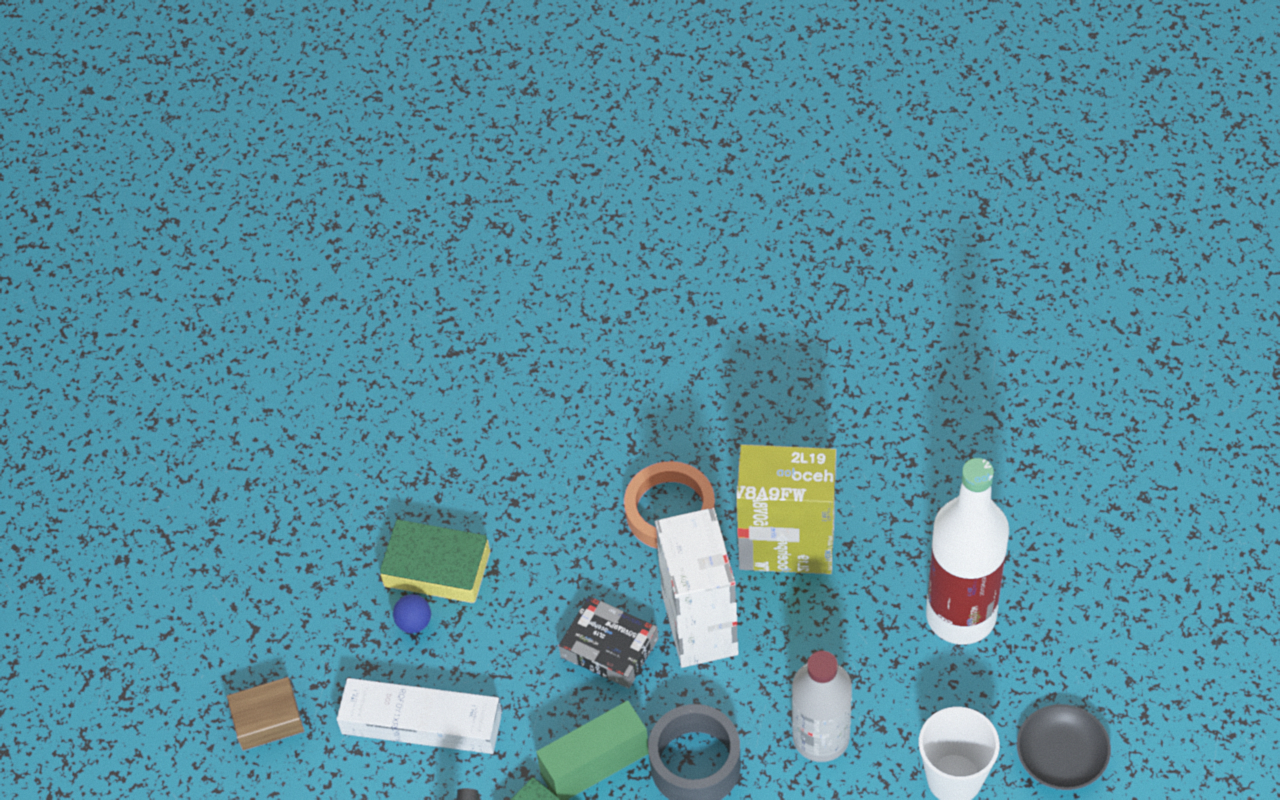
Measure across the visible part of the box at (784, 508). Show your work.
True size ≈ 10.1 cm
Opposite edges: (737, 507), (833, 511)
Size in pixels = √((833 − 737)² + (511 − 507)²) = 96 px
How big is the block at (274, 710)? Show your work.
True size ≈ 6.8 cm
Opposite edges: (234, 723), (296, 704)
Size in pixels = √((296 − 234)² + (723 − 704)²) = 65 px
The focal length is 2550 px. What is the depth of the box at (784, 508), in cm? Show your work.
Distance = focal length × true size ÷ size in pixels = 2550 × 10.1 ÷ 96 = 268.3 cm
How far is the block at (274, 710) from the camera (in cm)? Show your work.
Distance = focal length × true size ÷ size in pixels = 2550 × 6.8 ÷ 65 = 266.8 cm
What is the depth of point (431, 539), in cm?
281.6
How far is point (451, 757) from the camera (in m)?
2.712
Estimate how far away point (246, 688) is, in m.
2.768
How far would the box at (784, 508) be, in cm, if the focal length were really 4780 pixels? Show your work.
Distance = focal length × true size ÷ size in pixels = 4780 × 10.1 ÷ 96 = 502.9 cm
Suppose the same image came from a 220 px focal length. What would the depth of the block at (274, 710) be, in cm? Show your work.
Distance = focal length × true size ÷ size in pixels = 220 × 6.8 ÷ 65 = 23.0 cm
